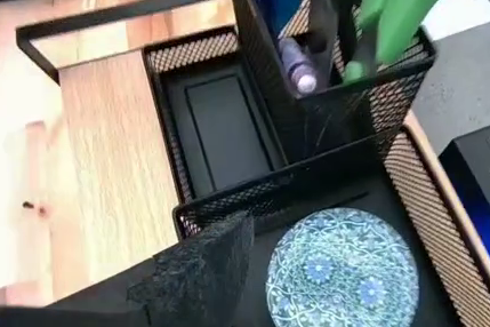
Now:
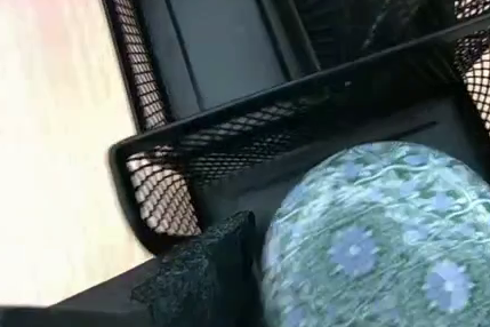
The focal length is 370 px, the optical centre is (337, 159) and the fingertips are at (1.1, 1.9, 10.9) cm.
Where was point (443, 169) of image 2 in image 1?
[374, 225]
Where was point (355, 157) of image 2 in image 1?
[323, 215]
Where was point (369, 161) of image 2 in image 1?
[330, 218]
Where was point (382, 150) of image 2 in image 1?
[339, 212]
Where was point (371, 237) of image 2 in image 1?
[329, 260]
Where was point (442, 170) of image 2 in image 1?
[373, 226]
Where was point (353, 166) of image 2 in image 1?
[322, 220]
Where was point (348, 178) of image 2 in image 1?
[318, 227]
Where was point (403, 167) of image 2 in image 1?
[350, 222]
